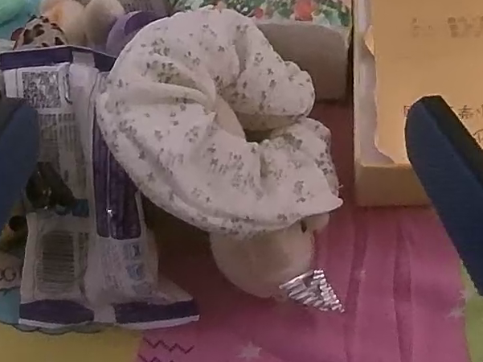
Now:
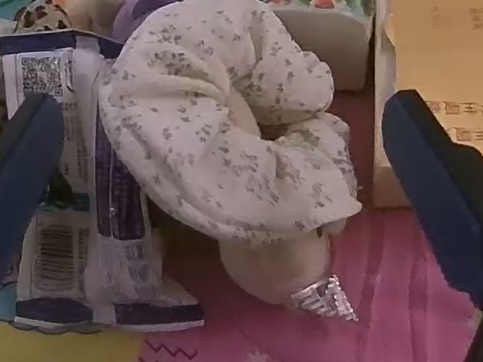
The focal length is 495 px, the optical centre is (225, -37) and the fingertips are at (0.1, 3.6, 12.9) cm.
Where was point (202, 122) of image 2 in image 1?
[191, 125]
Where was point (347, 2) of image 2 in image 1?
[325, 14]
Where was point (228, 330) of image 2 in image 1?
[222, 324]
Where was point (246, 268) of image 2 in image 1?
[235, 261]
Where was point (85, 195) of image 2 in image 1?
[84, 201]
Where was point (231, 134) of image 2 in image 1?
[218, 136]
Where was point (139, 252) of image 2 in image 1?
[135, 251]
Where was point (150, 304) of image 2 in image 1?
[147, 302]
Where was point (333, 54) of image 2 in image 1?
[313, 63]
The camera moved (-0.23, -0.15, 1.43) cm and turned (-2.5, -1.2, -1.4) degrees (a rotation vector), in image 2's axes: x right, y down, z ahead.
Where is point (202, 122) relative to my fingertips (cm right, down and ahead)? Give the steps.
In image 1: (191, 125)
Lens distortion: small
With the camera's turn undone = (191, 125) rotated by (2.5, 1.2, 1.4) degrees = (198, 100)
Disparity in y = 100 − 122 = -22 px
Pixels from centre = 100 − (-37) = 137 px
Depth = (focal length × move down − pixels from centre × move ahead) / disparity = (495 × (-0.15) − 137 × 1.43) / (-22) = (-74.25 − 195.91) / (-22) = -270.16 / (-22) = 12.3 cm
Right of the camera ≈ -0.6 cm
Down from the camera ≈ 4.1 cm
Offset = (right, down, depth) − fingertips = (-0.6, 4.1, 12.3) − (0.1, 3.6, 12.9) = (-0.7, 0.5, -0.6) cm
Between the fingers? yes
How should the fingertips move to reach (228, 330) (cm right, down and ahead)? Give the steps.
In image 1: (222, 324)
Lens distortion: significant, but it mostly cancels in the depth
With the camera's turn undone = (222, 324) rotated by (2.5, 1.2, 1.4) degrees = (224, 292)
Disparity in y = 292 − 330 = -38 px
Pixels from centre = 292 − (-37) = 329 px
Depth = (focal length × move down − pixels from centre × move ahead) / disparity = (495 × (-0.15) − 329 × 1.43) / (-38) = (-74.25 − 470.47) / (-38) = -544.72 / (-38) = 14.3 cm
Right of the camera ≈ 0.1 cm
Down from the camera ≈ 13.2 cm
Offset = (right, down, depth) − fingertips = (0.1, 13.2, 14.3) − (0.1, 3.6, 12.9) = (0.0, 9.6, 1.4) cm
Between the fingers? no
